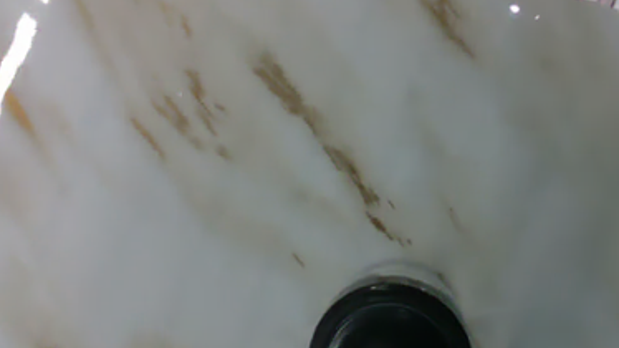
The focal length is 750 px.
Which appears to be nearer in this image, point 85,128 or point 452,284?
point 452,284

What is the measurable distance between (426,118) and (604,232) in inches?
4.42

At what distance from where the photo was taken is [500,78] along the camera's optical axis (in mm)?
392

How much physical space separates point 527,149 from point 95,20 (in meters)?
0.244

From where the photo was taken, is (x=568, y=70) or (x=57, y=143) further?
(x=57, y=143)

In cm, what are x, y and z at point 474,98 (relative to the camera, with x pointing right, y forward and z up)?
(8.8, 39.3, 4.0)

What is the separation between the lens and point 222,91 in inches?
16.27

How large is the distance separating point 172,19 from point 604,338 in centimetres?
28.7

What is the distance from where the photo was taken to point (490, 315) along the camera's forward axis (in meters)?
0.386

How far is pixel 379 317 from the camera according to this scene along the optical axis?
0.267m

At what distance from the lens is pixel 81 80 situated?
424mm

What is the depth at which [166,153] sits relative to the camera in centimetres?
41.5

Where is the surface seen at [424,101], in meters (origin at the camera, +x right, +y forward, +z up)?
(0.062, 0.397, 0.039)

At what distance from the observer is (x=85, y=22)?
0.426 meters

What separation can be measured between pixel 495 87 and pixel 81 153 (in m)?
0.226

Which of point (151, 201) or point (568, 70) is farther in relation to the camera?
point (151, 201)

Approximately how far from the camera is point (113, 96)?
0.421 metres

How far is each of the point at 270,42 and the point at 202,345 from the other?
166 millimetres

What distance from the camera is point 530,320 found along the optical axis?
0.383 metres

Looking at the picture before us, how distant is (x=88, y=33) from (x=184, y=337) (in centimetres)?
17.2

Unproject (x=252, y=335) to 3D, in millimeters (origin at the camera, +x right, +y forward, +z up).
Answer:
(-30, 403, -86)
